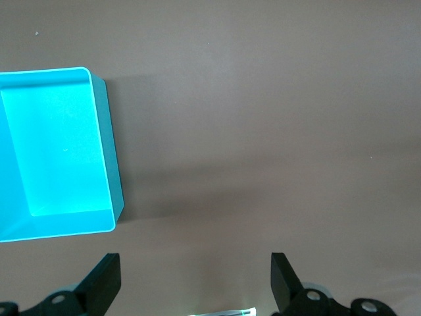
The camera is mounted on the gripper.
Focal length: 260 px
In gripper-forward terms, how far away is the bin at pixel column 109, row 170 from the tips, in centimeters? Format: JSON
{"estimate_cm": 35.4}

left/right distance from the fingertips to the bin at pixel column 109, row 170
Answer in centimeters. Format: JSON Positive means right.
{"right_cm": -20.0}

